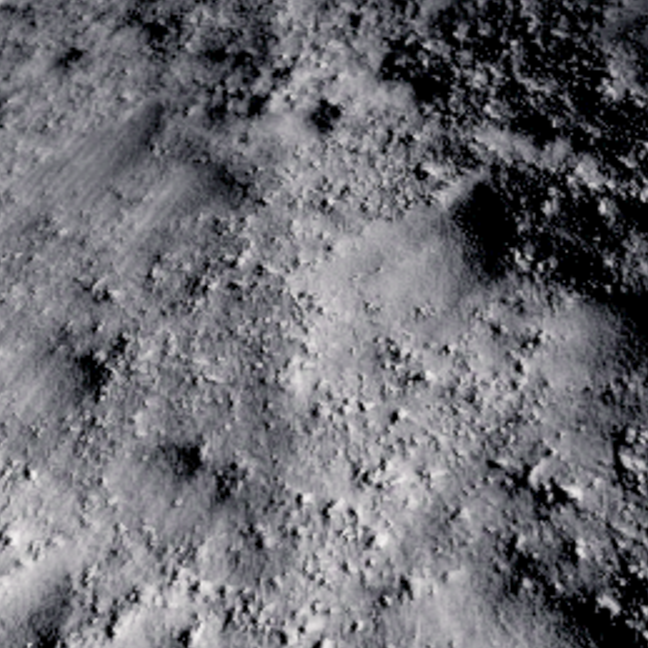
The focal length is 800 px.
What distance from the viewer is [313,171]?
23.5 feet

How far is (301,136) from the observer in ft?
25.1

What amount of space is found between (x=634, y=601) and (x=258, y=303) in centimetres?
350

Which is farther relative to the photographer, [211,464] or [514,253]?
[514,253]

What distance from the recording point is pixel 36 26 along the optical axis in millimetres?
11547

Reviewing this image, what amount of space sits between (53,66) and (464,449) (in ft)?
26.3

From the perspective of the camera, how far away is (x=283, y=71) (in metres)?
8.75

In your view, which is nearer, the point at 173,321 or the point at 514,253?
the point at 514,253

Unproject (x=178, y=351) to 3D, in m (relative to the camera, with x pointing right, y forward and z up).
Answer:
(-0.97, 5.90, -0.24)

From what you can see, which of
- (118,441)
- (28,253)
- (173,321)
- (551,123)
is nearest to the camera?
(118,441)

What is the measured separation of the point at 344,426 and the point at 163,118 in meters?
5.02

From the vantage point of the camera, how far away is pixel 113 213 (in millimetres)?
7683

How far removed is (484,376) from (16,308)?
4.04 meters

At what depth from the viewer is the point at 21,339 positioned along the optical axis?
263 inches

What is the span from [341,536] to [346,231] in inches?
111

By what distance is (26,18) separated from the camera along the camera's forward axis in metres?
11.8

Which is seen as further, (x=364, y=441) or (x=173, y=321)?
(x=173, y=321)

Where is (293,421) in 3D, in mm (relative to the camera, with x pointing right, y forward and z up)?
(-159, 4982, -626)

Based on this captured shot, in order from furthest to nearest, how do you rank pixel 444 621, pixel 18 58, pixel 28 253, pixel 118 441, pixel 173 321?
pixel 18 58 > pixel 28 253 > pixel 173 321 > pixel 118 441 > pixel 444 621

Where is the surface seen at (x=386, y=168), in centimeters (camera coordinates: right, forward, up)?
(57, 696, 124)

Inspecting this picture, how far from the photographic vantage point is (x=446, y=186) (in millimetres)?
6577

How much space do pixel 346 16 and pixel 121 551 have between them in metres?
6.85

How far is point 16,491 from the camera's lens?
530 centimetres
